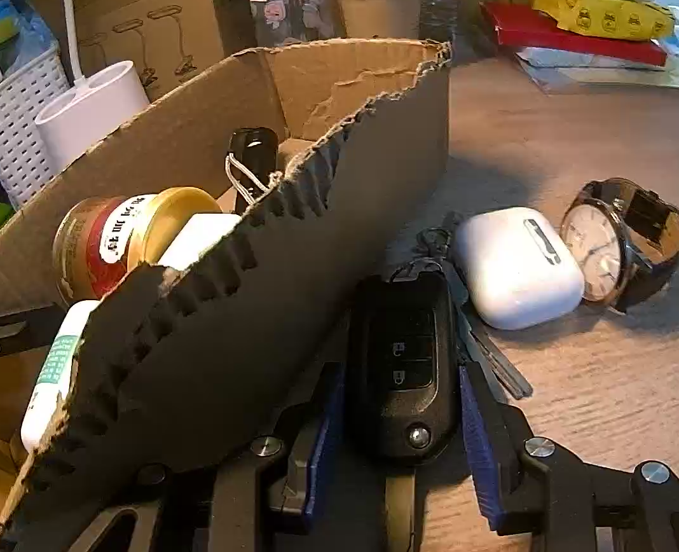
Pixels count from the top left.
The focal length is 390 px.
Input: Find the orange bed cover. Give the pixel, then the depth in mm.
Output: This photo doesn't show any orange bed cover.
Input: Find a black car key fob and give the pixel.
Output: (406, 362)
